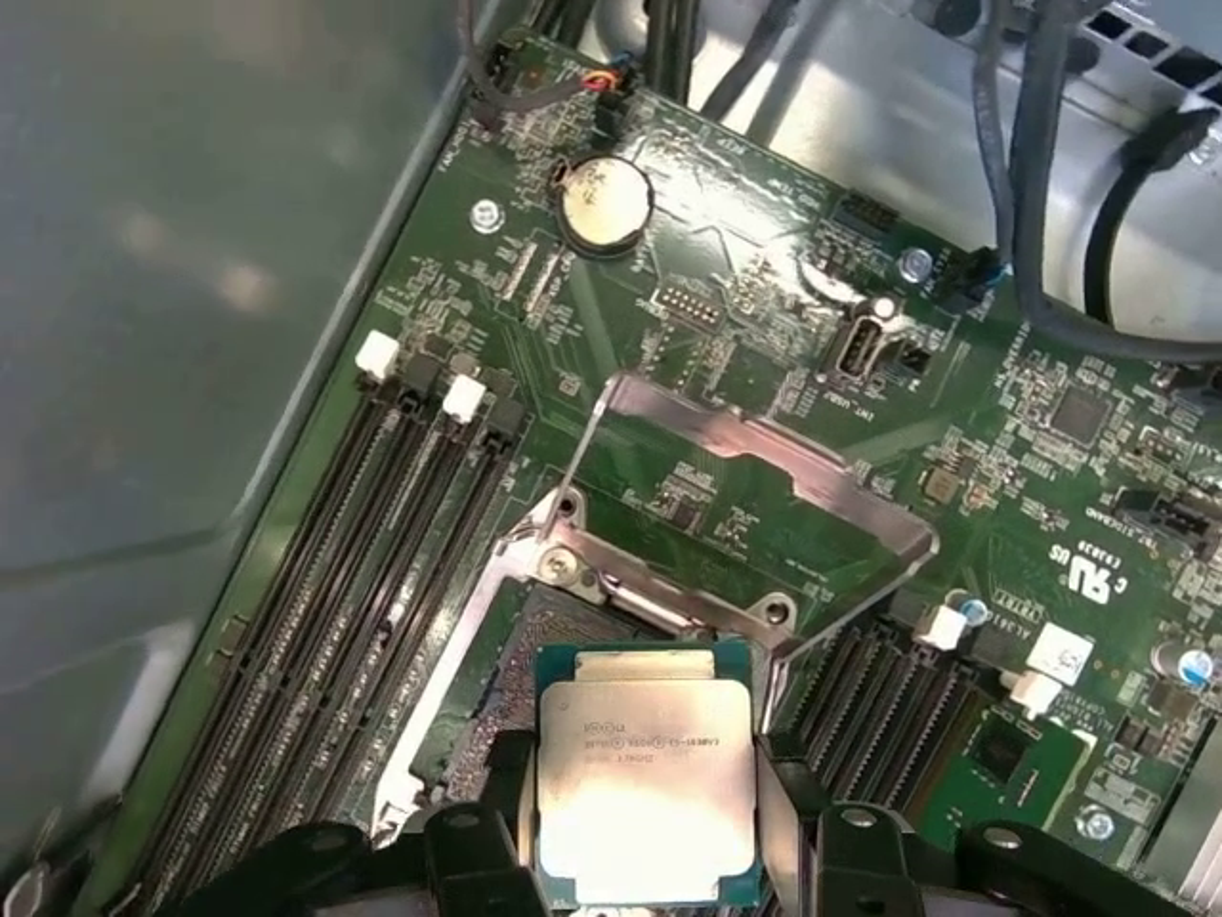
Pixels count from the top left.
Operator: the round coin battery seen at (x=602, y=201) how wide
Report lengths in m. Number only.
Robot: 0.023
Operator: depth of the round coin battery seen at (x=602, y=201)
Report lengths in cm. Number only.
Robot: 17.0
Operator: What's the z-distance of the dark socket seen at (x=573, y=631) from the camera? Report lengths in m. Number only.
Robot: 0.175
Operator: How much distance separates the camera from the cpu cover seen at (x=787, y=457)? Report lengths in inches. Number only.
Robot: 7.0
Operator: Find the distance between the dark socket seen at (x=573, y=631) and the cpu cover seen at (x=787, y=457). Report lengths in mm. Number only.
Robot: 64
